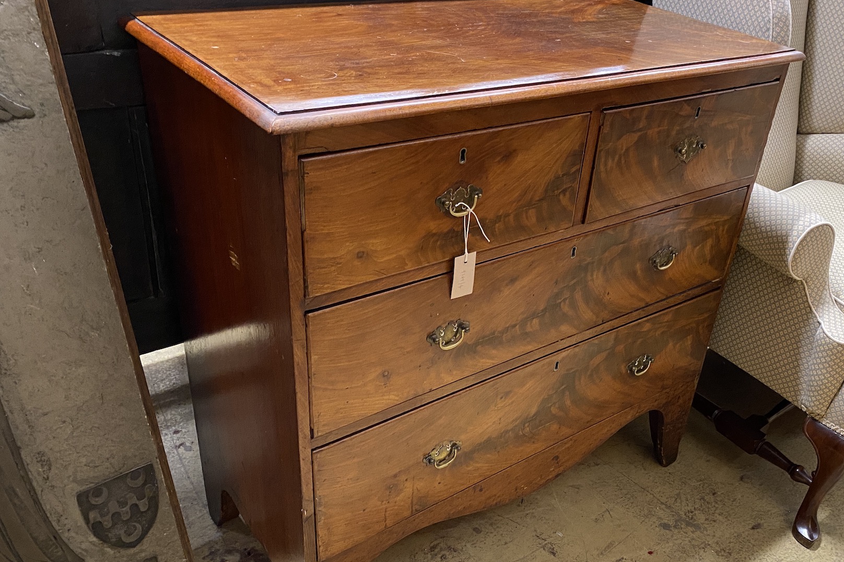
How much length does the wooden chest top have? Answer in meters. 1.05
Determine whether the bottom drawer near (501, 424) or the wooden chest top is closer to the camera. wooden chest top
